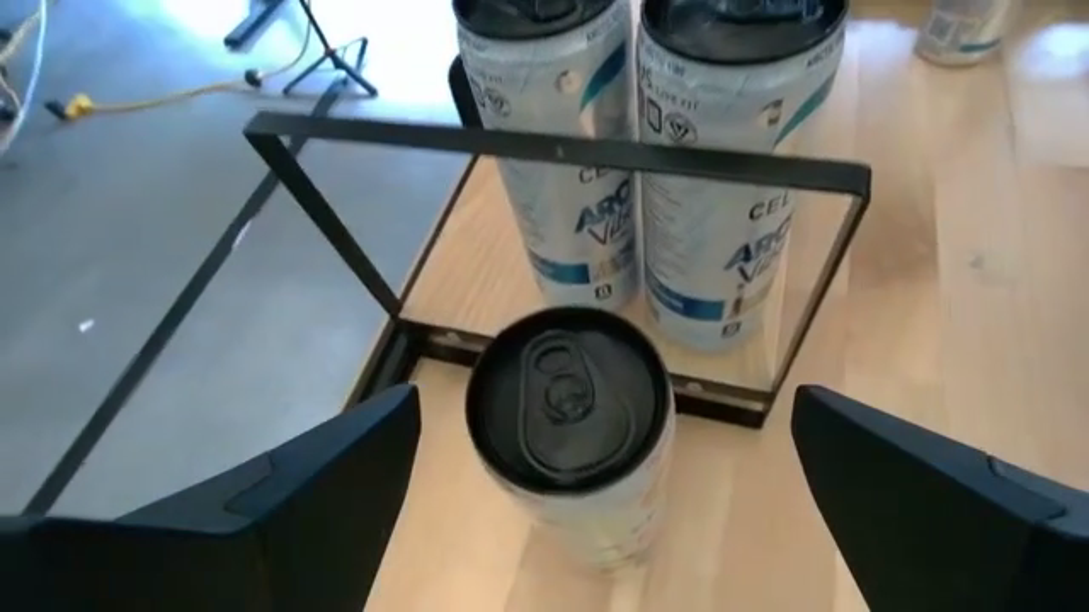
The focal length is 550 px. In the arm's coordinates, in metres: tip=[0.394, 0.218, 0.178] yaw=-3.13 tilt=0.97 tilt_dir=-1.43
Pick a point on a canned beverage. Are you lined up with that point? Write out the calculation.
Canned beverage: at (569, 398)
Spot straight below the gripper: (613, 460)
Offset right in the picture ~ -0.011 m
Offset up in the picture ~ 0.017 m
Picture right, in the arm's axes = (cos(yaw), sin(yaw)) = (cos(-3.13), sin(-3.13)) = (-1.000, -0.012)
Picture up, in the arm's axes = (-sin(yaw), cos(yaw)) = (0.012, -1.000)
Move = offset right * picture right + offset up * picture up = -0.011 * (-1.000, -0.012) + 0.017 * (0.012, -1.000) = (0.011, -0.017) m
Goal = tip + move = (0.394, 0.218) + (0.011, -0.017) = (0.405, 0.201) m
Length of the move = sqrt(0.011**2 + (-0.017)**2) = 0.02025 m
Lined up (within 0.02 m)? 0.02025 >= 0.02, so no
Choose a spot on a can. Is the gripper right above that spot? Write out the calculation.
Can: at (965, 28)
Spot straight below the gripper: (613, 460)
Offset right in the picture ~ 0.254 m
Offset up in the picture ~ 0.331 m
Picture right, in the arm's axes = (cos(yaw), sin(yaw)) = (cos(-3.13), sin(-3.13)) = (-1.000, -0.012)
Picture up, in the arm's axes = (-sin(yaw), cos(yaw)) = (0.012, -1.000)
Move = offset right * picture right + offset up * picture up = 0.254 * (-1.000, -0.012) + 0.331 * (0.012, -1.000) = (-0.250, -0.334) m
Goal = tip + move = (0.394, 0.218) + (-0.250, -0.334) = (0.144, -0.116) m
Length of the move = sqrt((-0.250)**2 + (-0.334)**2) = 0.417 m
Lined up (within 0.02 m)? 0.417 >= 0.02, so no
